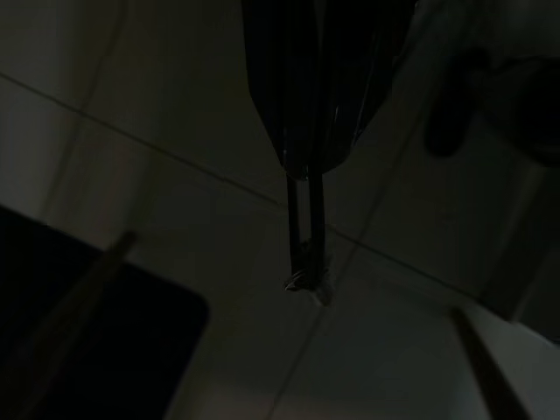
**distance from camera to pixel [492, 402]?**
roughly 450mm

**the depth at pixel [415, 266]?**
roughly 699mm

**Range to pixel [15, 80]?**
roughly 692mm

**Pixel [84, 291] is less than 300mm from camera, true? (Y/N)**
N

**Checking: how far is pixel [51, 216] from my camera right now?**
roughly 714mm

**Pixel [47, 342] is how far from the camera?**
roughly 406mm

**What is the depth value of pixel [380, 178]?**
roughly 676mm

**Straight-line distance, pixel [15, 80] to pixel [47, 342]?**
roughly 573mm

